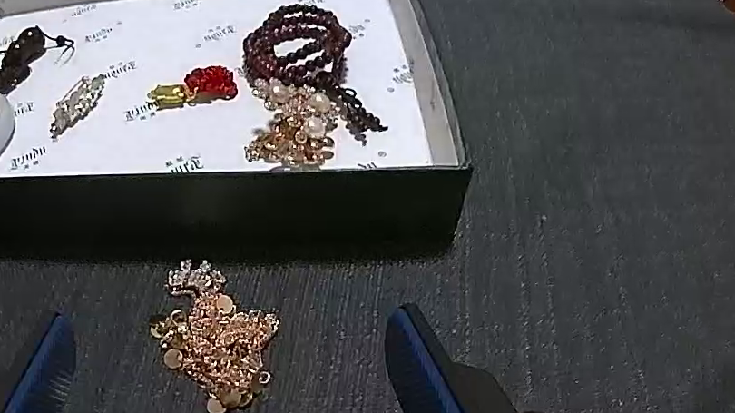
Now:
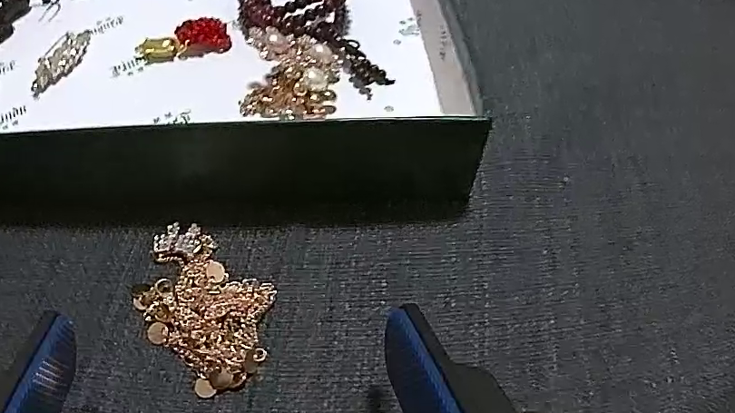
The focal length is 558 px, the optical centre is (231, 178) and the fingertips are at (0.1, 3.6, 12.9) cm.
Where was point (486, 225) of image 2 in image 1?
[469, 261]
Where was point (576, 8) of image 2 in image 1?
[561, 52]
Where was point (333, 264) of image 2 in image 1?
[330, 297]
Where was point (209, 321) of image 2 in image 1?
[219, 348]
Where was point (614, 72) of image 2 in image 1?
[597, 112]
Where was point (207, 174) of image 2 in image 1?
[215, 218]
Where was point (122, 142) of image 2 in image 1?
[136, 187]
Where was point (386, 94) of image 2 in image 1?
[379, 140]
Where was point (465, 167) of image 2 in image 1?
[448, 211]
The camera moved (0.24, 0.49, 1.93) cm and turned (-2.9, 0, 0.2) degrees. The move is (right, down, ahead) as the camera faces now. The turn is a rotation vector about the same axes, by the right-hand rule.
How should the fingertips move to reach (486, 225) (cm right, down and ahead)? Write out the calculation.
In image 1: (469, 261)
Lens distortion: too large to triangulate
Depth ≈ 16.2 cm
Right of the camera ≈ 8.0 cm
Down from the camera ≈ 1.5 cm
From the fingertips = (right, down, depth) - fingertips = (8.0, 1.5, 16.2) - (0.1, 3.6, 12.9) = (7.9, -2.1, 3.3) cm
Between the fingers? no
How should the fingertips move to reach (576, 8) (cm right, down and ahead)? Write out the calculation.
In image 1: (561, 52)
Lens distortion: too large to triangulate
Depth ≈ 23.7 cm
Right of the camera ≈ 17.8 cm
Down from the camera ≈ -8.7 cm
From the fingertips = (right, down, depth) - fingertips = (17.8, -8.7, 23.7) - (0.1, 3.6, 12.9) = (17.7, -12.3, 10.8) cm
Between the fingers? no
